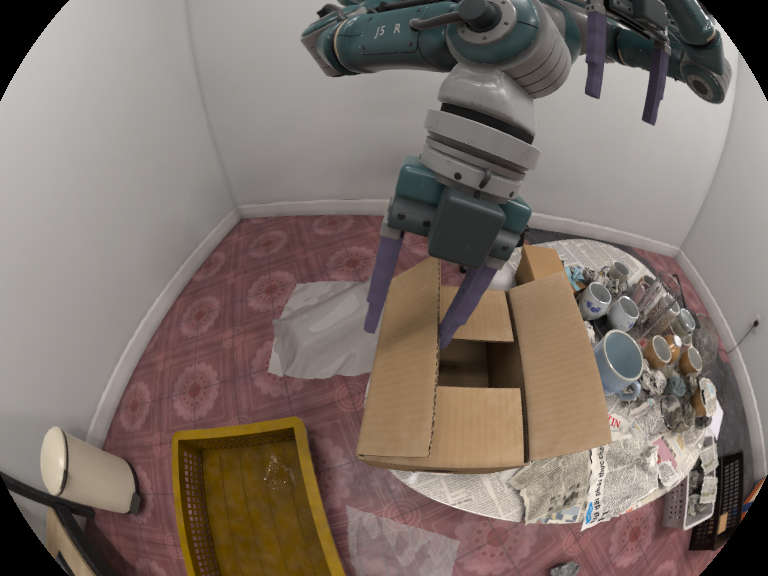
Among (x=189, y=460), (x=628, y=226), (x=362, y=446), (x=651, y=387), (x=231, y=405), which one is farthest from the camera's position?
(x=628, y=226)

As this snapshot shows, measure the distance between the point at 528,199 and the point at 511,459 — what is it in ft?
4.657

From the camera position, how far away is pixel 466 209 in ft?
0.373

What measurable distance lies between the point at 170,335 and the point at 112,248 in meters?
0.510

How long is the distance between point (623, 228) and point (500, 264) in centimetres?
186.4

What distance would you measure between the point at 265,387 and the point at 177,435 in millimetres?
363

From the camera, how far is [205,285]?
3.788ft

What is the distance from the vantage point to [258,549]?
1.285ft

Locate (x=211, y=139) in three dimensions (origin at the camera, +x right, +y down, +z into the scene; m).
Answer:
(-1.080, -0.930, 1.168)

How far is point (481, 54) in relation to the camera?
3.09 inches

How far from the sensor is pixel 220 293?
110.5cm

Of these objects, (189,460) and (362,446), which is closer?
(362,446)

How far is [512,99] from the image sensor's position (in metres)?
0.087

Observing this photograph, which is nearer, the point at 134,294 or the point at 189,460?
the point at 189,460

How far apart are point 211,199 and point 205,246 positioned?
11.94 inches

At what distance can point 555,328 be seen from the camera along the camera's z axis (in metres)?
0.244

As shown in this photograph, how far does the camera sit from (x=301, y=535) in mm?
444

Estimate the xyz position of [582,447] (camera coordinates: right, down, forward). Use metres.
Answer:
(0.178, 0.143, 0.150)

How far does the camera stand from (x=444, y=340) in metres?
0.221

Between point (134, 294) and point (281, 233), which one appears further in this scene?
point (281, 233)

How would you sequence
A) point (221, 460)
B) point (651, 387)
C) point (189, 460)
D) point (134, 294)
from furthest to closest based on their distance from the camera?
1. point (134, 294)
2. point (221, 460)
3. point (189, 460)
4. point (651, 387)

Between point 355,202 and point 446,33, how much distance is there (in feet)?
4.608

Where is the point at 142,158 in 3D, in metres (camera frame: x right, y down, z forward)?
(-1.165, -0.625, 0.733)
